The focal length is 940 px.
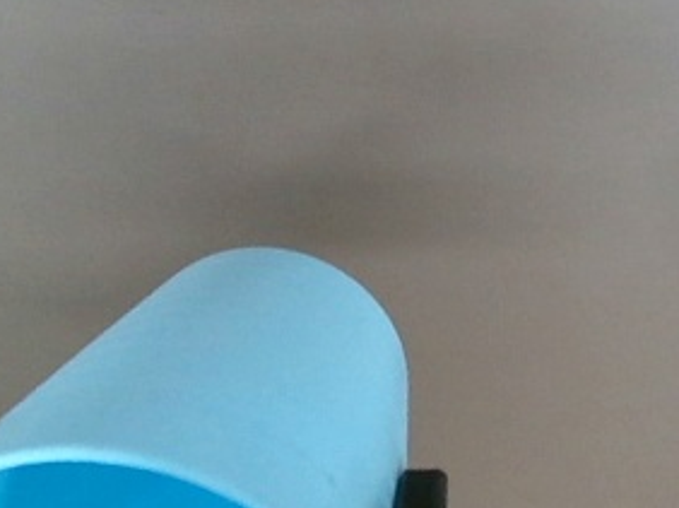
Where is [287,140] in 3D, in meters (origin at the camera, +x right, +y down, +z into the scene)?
(-0.020, -0.045, 0.373)

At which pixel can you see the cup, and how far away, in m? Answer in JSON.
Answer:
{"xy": [162, 461], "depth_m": 0.126}

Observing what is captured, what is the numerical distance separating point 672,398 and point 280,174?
0.19 metres

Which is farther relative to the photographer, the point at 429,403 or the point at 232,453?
the point at 429,403

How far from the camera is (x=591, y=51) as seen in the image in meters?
0.33

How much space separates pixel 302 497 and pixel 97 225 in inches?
11.75

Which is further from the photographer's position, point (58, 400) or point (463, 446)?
point (463, 446)

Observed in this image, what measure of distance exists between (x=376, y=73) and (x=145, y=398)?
23.6 cm

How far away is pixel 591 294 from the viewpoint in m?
0.37

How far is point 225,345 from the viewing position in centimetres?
15.4

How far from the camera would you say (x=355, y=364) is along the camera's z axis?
0.554 ft

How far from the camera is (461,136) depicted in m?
0.35

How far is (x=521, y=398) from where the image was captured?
39.4cm

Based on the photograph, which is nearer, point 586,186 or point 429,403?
point 586,186

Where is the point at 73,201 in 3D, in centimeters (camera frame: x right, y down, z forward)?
(-11.0, -2.3, 40.7)

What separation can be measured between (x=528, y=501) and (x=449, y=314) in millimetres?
97

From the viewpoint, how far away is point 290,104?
367 mm

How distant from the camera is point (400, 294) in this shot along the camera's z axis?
0.39m
